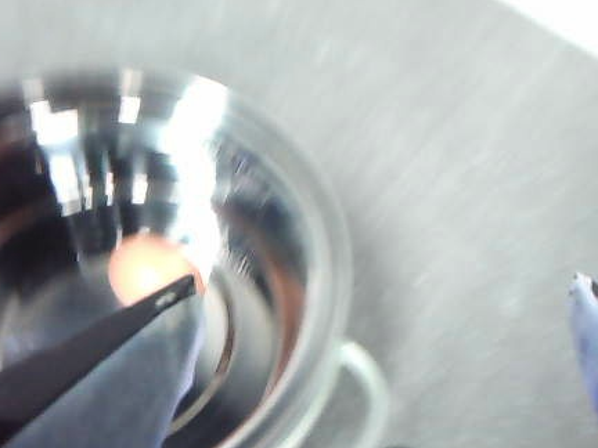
What's the sideways correction so the jaws line up with the egg at pixel (141, 267) (centimeters)? No need to be exact. -> left by 15
Measured only along the gripper's pointing direction, how far away from the fingertips is the egg at pixel (141, 267) (centimeters)? No need to be exact. -> 22
